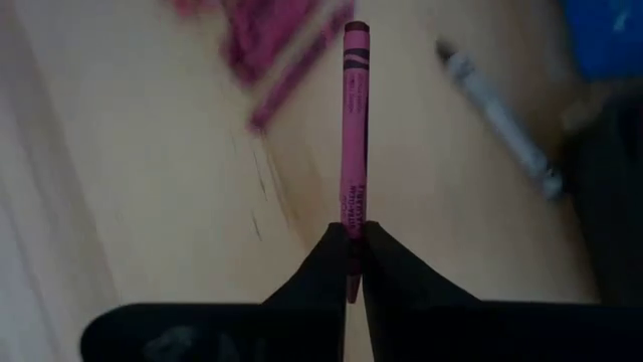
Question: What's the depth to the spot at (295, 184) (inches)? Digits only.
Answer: 6.6

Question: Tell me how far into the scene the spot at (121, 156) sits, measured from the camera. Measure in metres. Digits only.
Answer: 0.179

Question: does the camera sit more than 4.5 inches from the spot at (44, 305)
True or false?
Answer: true

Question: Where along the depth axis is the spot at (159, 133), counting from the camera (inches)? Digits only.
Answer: 6.9

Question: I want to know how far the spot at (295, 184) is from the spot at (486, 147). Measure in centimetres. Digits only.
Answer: 9.6

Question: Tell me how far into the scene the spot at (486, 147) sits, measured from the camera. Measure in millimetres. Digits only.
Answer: 157

